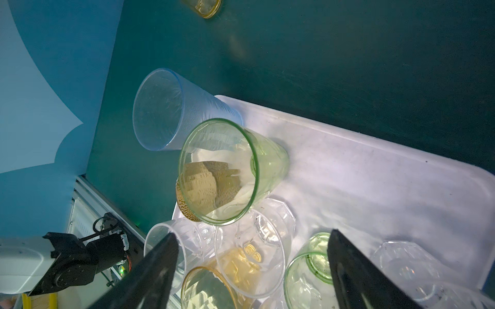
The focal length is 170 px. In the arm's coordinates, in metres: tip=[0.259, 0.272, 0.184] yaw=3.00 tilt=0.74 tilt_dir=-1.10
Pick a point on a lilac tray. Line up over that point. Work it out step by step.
Lilac tray: at (361, 173)
Where the gripper would land: (302, 193)
Gap right in the image ≈ 0.071 m
Gap up in the image ≈ 0.027 m
Image right, in the arm's axes = (cos(yaw), sin(yaw)) = (cos(3.00), sin(3.00)) = (-0.990, 0.141)
Image up, in the arm's axes = (-sin(yaw), cos(yaw)) = (-0.141, -0.990)
Move = gap right × image right + gap up × image up = 0.071 × (-0.990, 0.141) + 0.027 × (-0.141, -0.990) = (-0.074, -0.017) m
Goal = tip + move = (0.259, 0.272) + (-0.074, -0.017) = (0.185, 0.255) m
Distance to move = √((-0.074)² + (-0.017)²) = 0.076 m
Lined up to begin with (within 0.02 m)? 0.076 ≥ 0.02, so no
